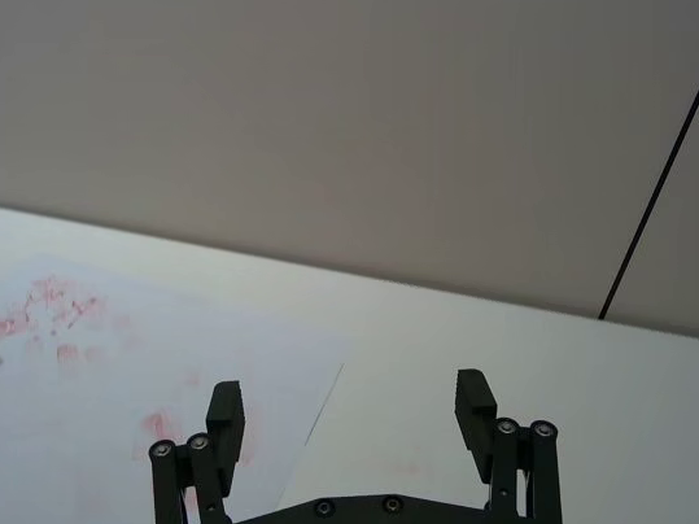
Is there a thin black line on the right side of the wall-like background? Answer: Yes, there is.
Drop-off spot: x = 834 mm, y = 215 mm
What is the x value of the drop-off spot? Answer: The drop-off spot's x value is 834 mm.
Looking at this photo, what's the depth of the paper at (79,378) (millimeters)? Answer: 335 mm.
Estimate the true distance between the paper at (79,378) and the point at (173,378). In millimeters, please. Answer: 61 mm.
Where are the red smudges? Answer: The red smudges are mostly on the sheet of paper at the left.
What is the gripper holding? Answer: Nothing, it's empty.
